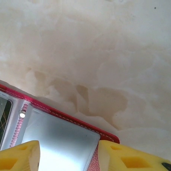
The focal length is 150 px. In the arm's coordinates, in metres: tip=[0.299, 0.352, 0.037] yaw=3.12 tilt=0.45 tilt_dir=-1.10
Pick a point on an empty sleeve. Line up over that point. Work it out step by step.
Empty sleeve: pixel (61, 147)
Spot straight below the gripper: (75, 135)
Gap right in the image ≈ -0.012 m
Gap up in the image ≈ -0.010 m
Image right, in the arm's axes = (cos(yaw), sin(yaw)) = (cos(3.12), sin(3.12)) = (-1.000, 0.022)
Image up, in the arm's axes = (-sin(yaw), cos(yaw)) = (-0.022, -1.000)
Move = gap right × image right + gap up × image up = -0.012 × (-1.000, 0.022) + (-0.010) × (-0.022, -1.000) = (0.012, 0.010) m
Goal = tip + move = (0.299, 0.352) + (0.012, 0.010) = (0.311, 0.362) m
Length of the move = √(0.012² + 0.010²) = 0.016 m
Already lined up (within 0.02 m)? 0.016 < 0.02, so yes
